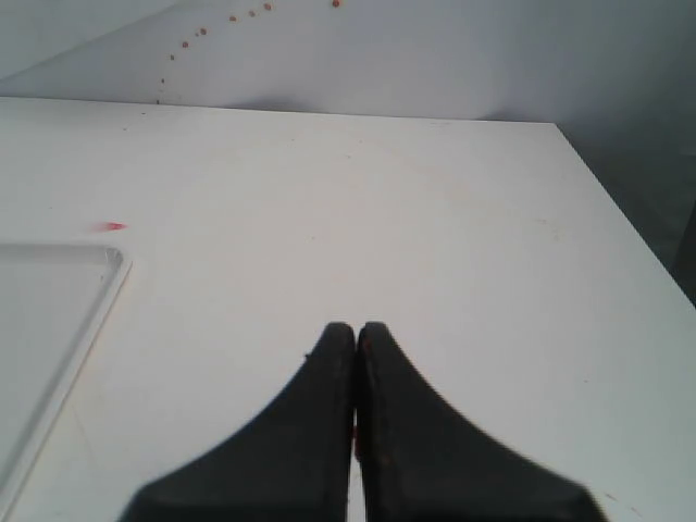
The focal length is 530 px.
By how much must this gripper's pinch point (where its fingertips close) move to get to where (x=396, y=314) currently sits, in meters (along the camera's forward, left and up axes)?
(0.272, -0.034, -0.022)

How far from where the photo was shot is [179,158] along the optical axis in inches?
23.02

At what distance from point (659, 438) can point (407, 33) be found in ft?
1.694

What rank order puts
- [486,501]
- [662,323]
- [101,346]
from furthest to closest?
[662,323]
[101,346]
[486,501]

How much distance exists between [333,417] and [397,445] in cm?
1.2

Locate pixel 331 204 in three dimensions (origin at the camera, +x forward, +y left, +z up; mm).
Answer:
(517, 16, 33)

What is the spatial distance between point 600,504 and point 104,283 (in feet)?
1.153

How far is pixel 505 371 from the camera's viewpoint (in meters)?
0.352

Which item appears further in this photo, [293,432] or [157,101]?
[157,101]

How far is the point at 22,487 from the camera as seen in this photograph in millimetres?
271

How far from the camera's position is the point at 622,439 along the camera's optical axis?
1.027 ft

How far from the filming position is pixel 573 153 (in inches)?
25.39

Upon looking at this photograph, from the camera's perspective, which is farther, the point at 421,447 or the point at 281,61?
the point at 281,61

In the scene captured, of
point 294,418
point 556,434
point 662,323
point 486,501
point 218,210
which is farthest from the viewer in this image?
point 218,210

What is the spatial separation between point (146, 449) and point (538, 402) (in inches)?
9.06

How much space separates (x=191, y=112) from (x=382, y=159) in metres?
0.265

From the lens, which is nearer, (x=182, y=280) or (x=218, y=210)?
(x=182, y=280)

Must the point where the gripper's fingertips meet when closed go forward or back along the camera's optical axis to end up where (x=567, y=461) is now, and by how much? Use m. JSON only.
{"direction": "forward", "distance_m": 0.179}

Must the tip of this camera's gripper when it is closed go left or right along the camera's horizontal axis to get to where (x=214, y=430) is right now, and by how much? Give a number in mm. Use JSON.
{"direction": "left", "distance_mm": 77}

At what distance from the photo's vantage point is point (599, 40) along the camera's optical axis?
2.141 ft

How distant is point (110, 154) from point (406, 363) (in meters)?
0.565

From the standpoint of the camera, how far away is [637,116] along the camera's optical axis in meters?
0.708

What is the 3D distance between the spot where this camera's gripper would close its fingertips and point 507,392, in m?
0.247

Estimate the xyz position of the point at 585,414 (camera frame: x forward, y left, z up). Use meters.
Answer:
(0.327, -0.143, -0.106)

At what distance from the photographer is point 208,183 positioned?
1.777ft

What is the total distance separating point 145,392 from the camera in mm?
324

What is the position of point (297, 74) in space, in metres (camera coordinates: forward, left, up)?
(0.693, 0.065, 0.212)
